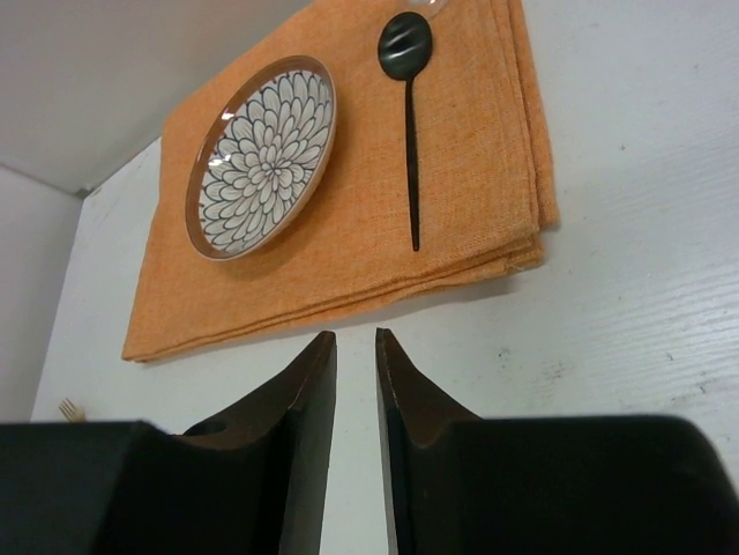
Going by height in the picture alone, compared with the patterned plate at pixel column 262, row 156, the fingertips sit lower.
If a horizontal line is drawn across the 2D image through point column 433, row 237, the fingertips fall below it.
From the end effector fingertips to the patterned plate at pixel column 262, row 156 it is 35.5 cm.
